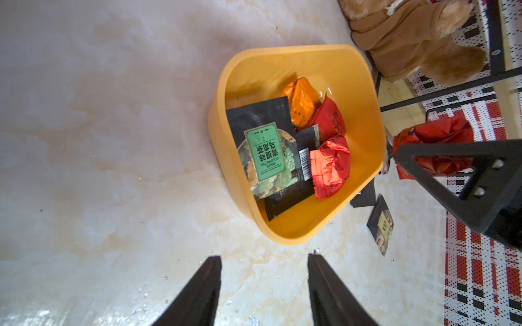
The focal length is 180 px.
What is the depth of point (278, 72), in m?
0.206
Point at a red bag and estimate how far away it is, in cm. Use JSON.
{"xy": [330, 157], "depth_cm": 21.2}
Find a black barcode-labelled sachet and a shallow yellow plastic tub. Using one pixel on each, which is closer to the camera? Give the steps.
Black barcode-labelled sachet: pixel (303, 153), depth ~ 21.6 cm
Shallow yellow plastic tub: pixel (258, 72), depth ~ 18.7 cm
Depths: 18.7 < 21.6
Closer: shallow yellow plastic tub
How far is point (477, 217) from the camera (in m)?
0.132
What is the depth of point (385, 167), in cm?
38.1
